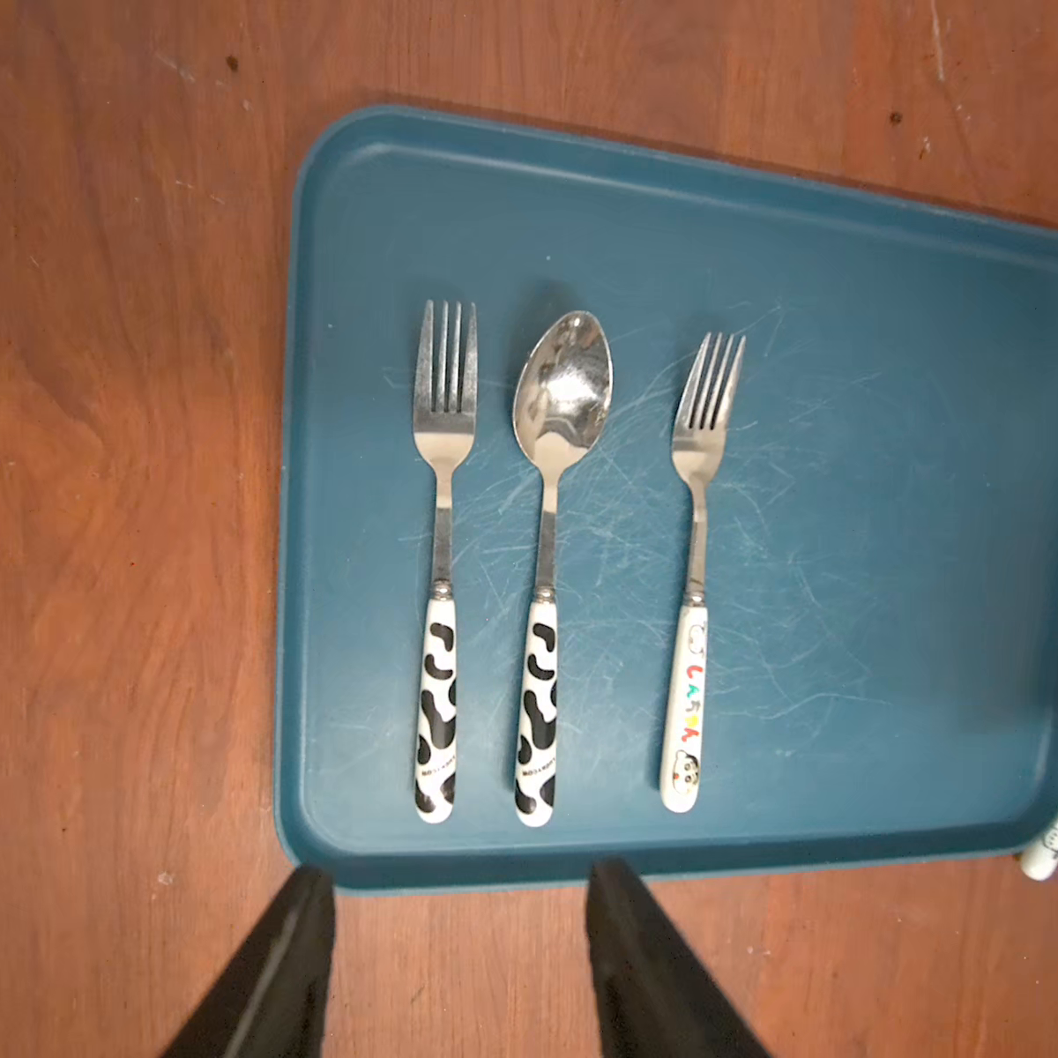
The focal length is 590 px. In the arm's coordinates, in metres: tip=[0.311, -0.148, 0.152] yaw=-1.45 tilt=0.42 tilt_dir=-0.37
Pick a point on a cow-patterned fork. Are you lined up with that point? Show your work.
Cow-patterned fork: pixel (446, 376)
Spot straight below the gripper: (397, 637)
Gap right in the image ≈ 0.018 m
Gap up in the image ≈ 0.091 m
Image right, in the arm's axes = (cos(yaw), sin(yaw)) = (cos(-1.45), sin(-1.45)) = (0.121, -0.993)
Image up, in the arm's axes = (-sin(yaw), cos(yaw)) = (0.993, 0.121)
Move = gap right × image right + gap up × image up = 0.018 × (0.121, -0.993) + 0.091 × (0.993, 0.121) = (0.093, -0.007) m
New position = tip + move = (0.311, -0.148) + (0.093, -0.007) = (0.404, -0.155) m
Distance to move = √(0.093² + (-0.007)²) = 0.093 m
Lined up (within 0.02 m)? 0.093 ≥ 0.02, so no
